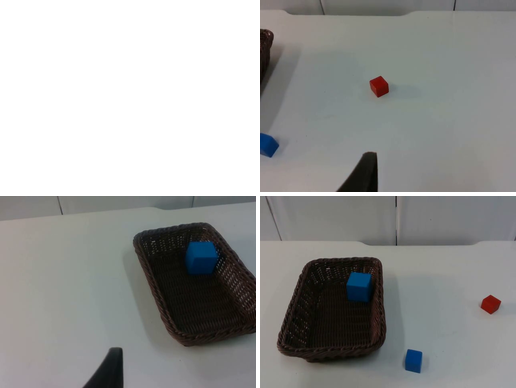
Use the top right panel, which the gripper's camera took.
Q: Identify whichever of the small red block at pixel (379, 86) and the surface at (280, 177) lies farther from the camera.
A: Farther: the small red block at pixel (379, 86)
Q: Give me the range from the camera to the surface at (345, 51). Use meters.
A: The surface at (345, 51) sits about 0.625 m away.
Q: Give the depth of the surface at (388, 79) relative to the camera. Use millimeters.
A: It's roughly 550 mm from the lens.
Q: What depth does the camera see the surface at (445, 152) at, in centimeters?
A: Close to 42.4 cm.
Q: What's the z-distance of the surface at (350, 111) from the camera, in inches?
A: It's 19.6 in away.
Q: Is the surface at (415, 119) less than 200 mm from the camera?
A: No.
